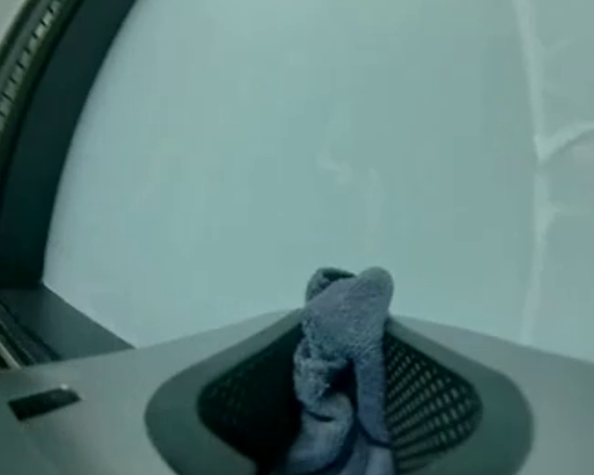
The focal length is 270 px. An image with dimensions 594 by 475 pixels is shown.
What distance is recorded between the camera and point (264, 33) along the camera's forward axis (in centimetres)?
17.9

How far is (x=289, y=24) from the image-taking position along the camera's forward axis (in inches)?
6.80

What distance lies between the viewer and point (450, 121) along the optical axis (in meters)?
0.14

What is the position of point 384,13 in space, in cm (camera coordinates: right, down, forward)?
(6.0, -16.1, 15.1)

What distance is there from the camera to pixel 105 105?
0.751 feet

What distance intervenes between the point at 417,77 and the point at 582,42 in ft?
0.47

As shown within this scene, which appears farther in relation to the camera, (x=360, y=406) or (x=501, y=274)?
(x=501, y=274)

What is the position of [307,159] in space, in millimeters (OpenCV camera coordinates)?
(6, -48, 165)

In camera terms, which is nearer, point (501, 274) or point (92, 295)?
point (501, 274)

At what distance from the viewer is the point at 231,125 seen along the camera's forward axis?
18.3 cm

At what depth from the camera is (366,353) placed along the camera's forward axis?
0.09 metres

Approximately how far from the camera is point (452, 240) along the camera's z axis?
5.52 inches

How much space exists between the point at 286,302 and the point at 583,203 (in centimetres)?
19.3

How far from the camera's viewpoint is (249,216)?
0.576 ft

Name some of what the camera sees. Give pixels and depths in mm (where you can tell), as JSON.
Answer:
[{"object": "cloth", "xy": [340, 377], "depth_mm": 96}, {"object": "rail", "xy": [0, 333]}]

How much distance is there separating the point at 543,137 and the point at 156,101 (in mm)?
292

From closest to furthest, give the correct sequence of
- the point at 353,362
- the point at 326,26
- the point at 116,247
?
1. the point at 353,362
2. the point at 326,26
3. the point at 116,247

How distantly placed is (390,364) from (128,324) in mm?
197
